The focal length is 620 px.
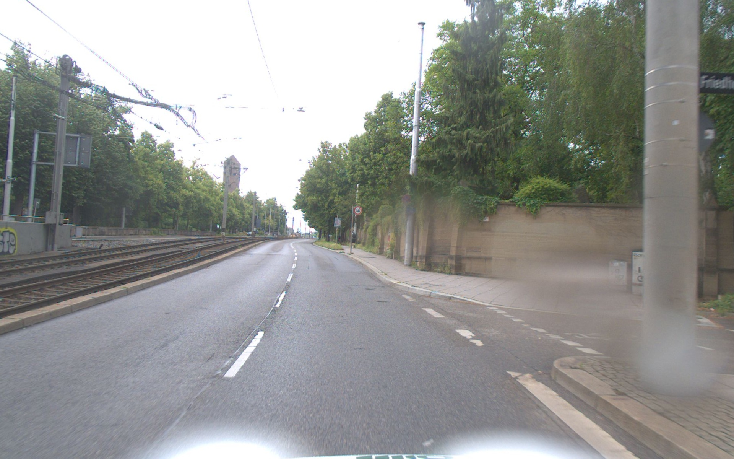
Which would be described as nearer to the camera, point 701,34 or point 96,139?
point 701,34

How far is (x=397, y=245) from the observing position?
3434 cm

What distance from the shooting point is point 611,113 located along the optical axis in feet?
70.4

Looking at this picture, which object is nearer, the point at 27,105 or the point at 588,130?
the point at 588,130

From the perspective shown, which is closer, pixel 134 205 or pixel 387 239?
pixel 387 239

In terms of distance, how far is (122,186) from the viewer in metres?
62.6

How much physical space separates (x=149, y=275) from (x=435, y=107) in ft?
70.3

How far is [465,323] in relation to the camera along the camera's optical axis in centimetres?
1079

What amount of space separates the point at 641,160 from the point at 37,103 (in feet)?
141

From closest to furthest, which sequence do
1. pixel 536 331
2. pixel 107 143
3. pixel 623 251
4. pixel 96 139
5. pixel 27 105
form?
pixel 536 331 < pixel 623 251 < pixel 27 105 < pixel 96 139 < pixel 107 143

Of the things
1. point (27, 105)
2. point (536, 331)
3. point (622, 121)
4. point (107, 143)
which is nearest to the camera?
point (536, 331)

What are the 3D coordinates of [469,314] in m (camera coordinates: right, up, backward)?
(1.91, -1.68, -12.25)

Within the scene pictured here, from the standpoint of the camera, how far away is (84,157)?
47.0m

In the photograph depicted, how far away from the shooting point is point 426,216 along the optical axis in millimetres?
25649

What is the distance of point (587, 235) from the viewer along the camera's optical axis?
22301 mm

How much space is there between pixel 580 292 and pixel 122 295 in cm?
1362

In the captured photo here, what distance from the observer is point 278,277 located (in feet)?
63.3

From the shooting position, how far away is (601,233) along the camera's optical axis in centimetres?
2159

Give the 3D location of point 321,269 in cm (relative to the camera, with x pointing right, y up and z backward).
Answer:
(-203, -162, -2420)

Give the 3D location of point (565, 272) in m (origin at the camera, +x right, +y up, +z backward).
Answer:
(6.98, -1.61, -22.43)

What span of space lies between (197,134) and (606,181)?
72.0ft

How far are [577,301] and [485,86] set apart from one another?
43.1ft

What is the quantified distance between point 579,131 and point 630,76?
249cm
